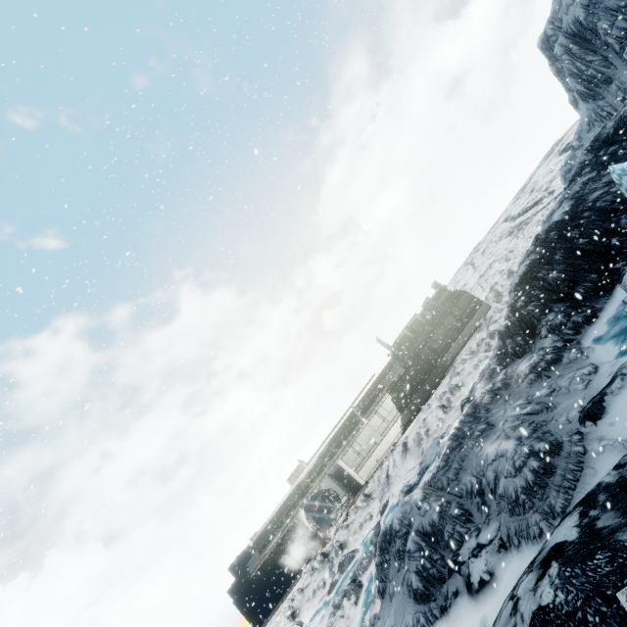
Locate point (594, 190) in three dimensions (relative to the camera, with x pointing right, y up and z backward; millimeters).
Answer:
(14451, 6330, -16141)

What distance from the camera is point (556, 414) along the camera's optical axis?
9102 millimetres

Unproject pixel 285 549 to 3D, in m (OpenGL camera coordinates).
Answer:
(-2.28, -19.25, -25.61)

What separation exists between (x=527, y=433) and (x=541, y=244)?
1126 cm

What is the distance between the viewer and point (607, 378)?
28.4 feet

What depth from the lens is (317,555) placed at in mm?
22703

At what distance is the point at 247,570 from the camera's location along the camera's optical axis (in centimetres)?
2658

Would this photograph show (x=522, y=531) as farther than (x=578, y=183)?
No

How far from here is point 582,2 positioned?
21578 mm

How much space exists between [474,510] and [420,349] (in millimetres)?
18545

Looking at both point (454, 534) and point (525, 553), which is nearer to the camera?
point (525, 553)

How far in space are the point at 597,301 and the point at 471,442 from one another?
7284 mm

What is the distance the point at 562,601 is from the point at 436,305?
2569 centimetres

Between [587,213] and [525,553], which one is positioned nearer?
[525,553]

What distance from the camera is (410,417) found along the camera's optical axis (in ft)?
85.2

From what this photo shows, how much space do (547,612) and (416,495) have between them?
771 centimetres

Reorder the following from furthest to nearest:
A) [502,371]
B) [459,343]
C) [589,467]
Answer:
[459,343]
[502,371]
[589,467]

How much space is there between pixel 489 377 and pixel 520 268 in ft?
20.6

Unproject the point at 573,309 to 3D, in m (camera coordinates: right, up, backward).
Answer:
(10.31, 0.17, -12.43)

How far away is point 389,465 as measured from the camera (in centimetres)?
2234

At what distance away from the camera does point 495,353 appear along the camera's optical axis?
16672 mm

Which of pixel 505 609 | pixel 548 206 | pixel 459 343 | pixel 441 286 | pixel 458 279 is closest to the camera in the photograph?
pixel 505 609

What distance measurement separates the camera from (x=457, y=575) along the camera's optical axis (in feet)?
27.2
